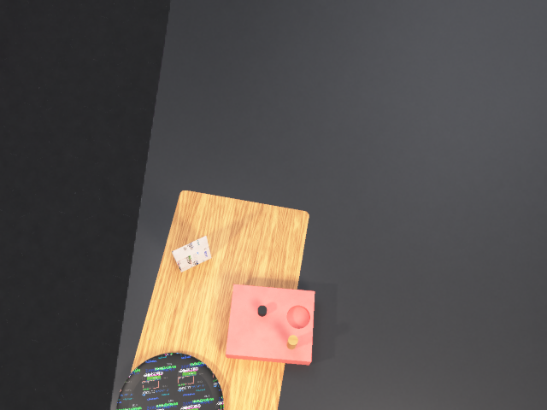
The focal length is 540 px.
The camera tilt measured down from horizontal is 66°.
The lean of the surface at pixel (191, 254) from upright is 0°.
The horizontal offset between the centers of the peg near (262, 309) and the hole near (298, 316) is 2.7 inches.
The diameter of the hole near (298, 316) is 1.7 inches.
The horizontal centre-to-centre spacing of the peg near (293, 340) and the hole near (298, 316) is 2.1 inches.
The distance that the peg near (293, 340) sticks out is 1.9 inches.
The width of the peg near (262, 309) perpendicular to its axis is 0.7 inches.
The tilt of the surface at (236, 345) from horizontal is 0°.
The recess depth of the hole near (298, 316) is 0.5 inches.
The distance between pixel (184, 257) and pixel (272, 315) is 7.9 inches.
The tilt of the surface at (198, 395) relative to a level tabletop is 0°.
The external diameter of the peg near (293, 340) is 0.7 inches.
